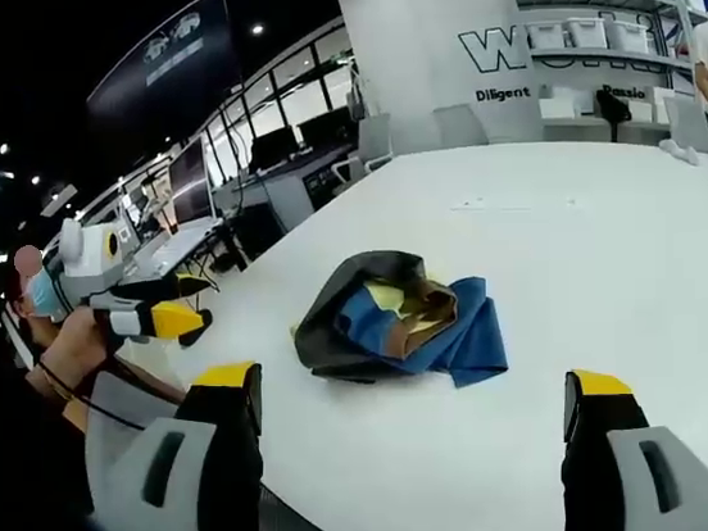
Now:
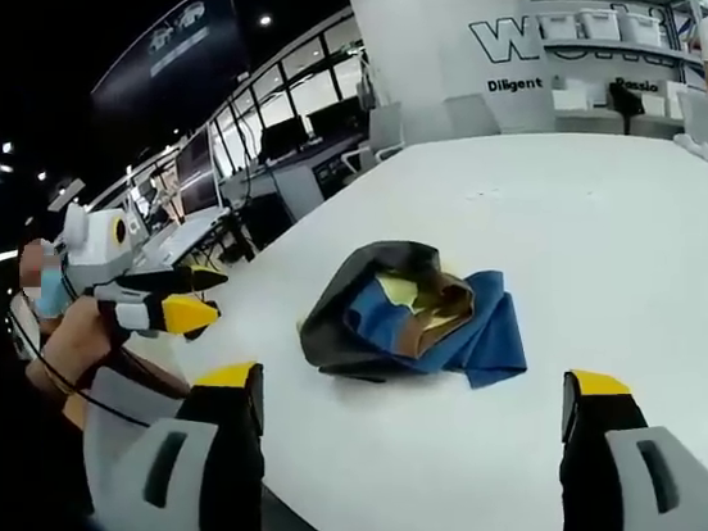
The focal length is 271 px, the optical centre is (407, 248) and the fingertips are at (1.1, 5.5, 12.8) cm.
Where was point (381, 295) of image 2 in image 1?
[370, 301]
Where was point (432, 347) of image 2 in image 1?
[418, 349]
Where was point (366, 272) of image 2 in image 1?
[355, 280]
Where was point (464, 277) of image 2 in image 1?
[449, 284]
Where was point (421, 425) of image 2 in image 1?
[409, 422]
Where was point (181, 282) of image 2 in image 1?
[172, 290]
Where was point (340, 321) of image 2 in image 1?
[331, 325]
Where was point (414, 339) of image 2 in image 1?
[401, 342]
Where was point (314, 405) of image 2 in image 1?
[308, 406]
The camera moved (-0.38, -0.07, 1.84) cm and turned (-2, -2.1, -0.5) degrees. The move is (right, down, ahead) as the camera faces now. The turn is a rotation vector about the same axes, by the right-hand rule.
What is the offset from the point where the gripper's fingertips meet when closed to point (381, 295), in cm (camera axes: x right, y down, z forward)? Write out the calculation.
Same point in image 1: (370, 301)
Lens distortion: small
With the camera's turn undone = (370, 301) rotated by (2, 2.1, 0.5) degrees = (380, 291)
Parallax in y = 291 − 295 = -4 px, too small to triangulate
Estimated depth ≈ 25.6 cm
Right of the camera = (x − centre x) × depth ÷ focal length = (381 − 407) × 25.6 ÷ 271 = -2.5 cm
Down from the camera = (y − centre y) × depth ÷ focal length = (295 − 248) × 25.6 ÷ 271 = 4.4 cm
From the fingertips = (right, down, depth) − fingertips = (-2.5, 4.4, 25.6) − (1.1, 5.5, 12.8) = (-3.6, -1.1, 12.8) cm
Is that point where the fingertips would close? no
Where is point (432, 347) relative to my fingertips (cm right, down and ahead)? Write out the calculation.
Same point in image 1: (418, 349)
Lens distortion: small
With the camera's turn undone = (418, 349) rotated by (2, 2.1, 0.5) degrees = (427, 339)
Parallax in y = 339 − 347 = -8 px, too small to triangulate
Estimated depth ≈ 23.3 cm
Right of the camera ≈ 2.2 cm
Down from the camera ≈ 9.0 cm
From the fingertips = (right, down, depth) − fingertips = (2.2, 9.0, 23.3) − (1.1, 5.5, 12.8) = (1.1, 3.5, 10.5) cm
Is that point where the fingertips would close? no
